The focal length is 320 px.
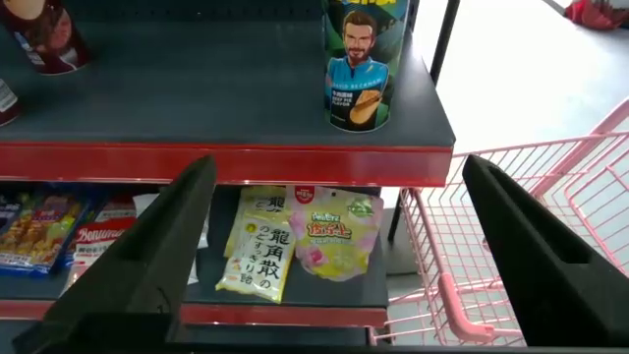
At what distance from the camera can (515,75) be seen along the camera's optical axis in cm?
213.6

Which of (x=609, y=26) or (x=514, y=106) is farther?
(x=609, y=26)

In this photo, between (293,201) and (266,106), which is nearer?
(266,106)

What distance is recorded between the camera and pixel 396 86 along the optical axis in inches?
14.05

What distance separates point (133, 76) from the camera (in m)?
0.41

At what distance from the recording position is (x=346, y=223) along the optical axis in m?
0.56

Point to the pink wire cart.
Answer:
[455,307]

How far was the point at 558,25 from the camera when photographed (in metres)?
2.58

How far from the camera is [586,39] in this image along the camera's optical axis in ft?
8.00

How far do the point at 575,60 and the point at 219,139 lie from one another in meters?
2.80

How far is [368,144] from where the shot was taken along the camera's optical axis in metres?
0.30

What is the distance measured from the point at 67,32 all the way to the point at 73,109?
0.372 ft

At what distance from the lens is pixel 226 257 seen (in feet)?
2.25

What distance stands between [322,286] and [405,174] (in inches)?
15.86

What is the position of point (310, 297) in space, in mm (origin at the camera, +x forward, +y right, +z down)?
(629, -1, 236)

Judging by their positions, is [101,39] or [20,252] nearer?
[101,39]

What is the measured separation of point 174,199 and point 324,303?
1.900 ft

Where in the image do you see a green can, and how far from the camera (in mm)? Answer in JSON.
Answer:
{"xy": [363, 60], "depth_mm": 252}

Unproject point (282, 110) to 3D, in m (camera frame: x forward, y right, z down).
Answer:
(0.340, -0.029, -0.067)
